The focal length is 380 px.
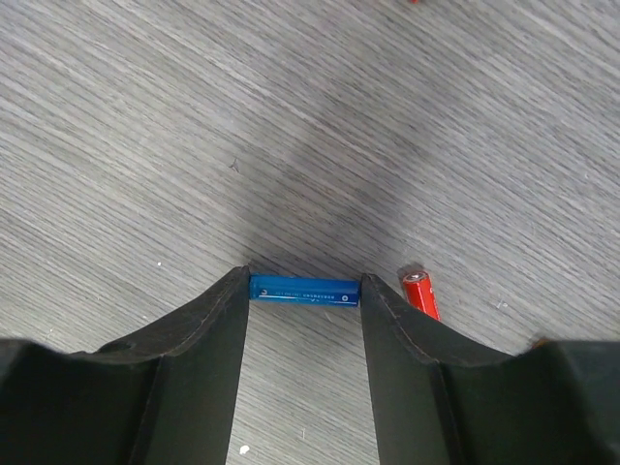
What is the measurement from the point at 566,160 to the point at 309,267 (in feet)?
0.335

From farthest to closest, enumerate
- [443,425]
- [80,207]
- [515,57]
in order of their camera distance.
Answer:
[80,207], [515,57], [443,425]

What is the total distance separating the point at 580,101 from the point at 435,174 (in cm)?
5.4

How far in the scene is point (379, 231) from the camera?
14.6cm

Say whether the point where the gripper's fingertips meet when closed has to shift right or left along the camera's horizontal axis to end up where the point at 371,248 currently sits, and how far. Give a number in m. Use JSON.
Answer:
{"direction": "right", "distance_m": 0.026}

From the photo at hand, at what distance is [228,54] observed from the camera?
0.132 m

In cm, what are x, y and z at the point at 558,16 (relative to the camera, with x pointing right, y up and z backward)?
(8.2, 7.1, -12.4)

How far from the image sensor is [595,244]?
142 millimetres

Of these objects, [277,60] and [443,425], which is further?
[277,60]

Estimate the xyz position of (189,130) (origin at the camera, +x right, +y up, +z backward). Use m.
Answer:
(-0.045, 0.038, -0.140)

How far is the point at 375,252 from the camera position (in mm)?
148

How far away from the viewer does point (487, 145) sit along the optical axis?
5.33 inches

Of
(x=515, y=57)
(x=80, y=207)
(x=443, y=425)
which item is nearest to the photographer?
(x=443, y=425)

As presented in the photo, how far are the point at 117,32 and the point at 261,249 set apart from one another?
9.3 cm

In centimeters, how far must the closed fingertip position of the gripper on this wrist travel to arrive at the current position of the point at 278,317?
2.2

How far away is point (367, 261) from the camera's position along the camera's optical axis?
0.488ft

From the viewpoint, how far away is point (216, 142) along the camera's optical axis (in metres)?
0.140

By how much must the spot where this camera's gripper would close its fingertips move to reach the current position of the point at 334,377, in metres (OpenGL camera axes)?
(0.013, -0.044, -0.013)

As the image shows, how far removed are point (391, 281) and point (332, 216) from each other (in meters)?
0.035

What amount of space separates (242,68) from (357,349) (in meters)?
0.118

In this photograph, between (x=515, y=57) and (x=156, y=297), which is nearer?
(x=515, y=57)

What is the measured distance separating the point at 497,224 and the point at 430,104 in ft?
0.169

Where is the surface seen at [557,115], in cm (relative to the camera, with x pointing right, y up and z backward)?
(8.6, 4.1, -13.2)

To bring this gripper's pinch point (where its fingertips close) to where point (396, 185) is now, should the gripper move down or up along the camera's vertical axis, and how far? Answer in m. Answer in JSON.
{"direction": "up", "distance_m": 0.035}

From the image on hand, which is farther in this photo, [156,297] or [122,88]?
[156,297]

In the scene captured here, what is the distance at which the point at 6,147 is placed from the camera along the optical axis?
14.5 cm

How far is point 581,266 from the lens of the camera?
14.5 centimetres
